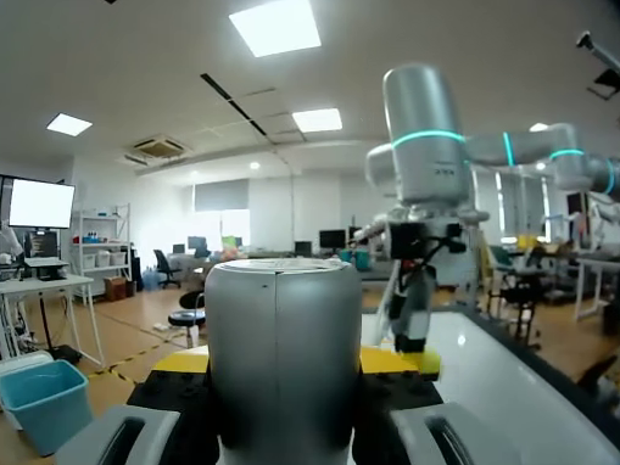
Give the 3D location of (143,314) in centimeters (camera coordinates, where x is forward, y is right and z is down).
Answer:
(277.8, -219.5, 109.4)

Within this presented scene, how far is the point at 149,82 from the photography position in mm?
1901

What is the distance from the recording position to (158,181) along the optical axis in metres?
4.833

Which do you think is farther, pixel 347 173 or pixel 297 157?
pixel 347 173

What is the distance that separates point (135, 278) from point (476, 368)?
5247mm

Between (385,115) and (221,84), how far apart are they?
6.932 feet

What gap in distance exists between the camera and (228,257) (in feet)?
7.572

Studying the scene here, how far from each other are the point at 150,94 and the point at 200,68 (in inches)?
28.64

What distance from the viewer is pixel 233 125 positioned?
3313mm

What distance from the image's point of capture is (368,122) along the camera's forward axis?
336.3 cm

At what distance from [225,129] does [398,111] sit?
3625 millimetres

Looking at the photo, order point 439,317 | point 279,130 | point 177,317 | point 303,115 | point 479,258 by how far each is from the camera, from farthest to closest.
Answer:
point 279,130 → point 303,115 → point 479,258 → point 177,317 → point 439,317

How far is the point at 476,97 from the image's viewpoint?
2.312m

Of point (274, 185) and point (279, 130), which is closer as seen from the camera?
point (279, 130)

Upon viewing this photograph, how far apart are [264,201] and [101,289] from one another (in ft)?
11.709

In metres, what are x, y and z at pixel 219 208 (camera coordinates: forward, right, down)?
(5.216, -1.898, -0.510)

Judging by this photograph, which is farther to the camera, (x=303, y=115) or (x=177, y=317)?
(x=303, y=115)

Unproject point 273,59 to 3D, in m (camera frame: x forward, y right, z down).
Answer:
(1.955, -0.301, -1.590)

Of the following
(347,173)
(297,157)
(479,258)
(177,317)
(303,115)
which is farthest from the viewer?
(347,173)

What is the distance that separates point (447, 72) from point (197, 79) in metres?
2.536

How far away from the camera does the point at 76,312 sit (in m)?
2.321

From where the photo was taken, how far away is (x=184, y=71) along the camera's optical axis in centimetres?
189.8

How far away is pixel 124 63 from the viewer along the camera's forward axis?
4.933 feet
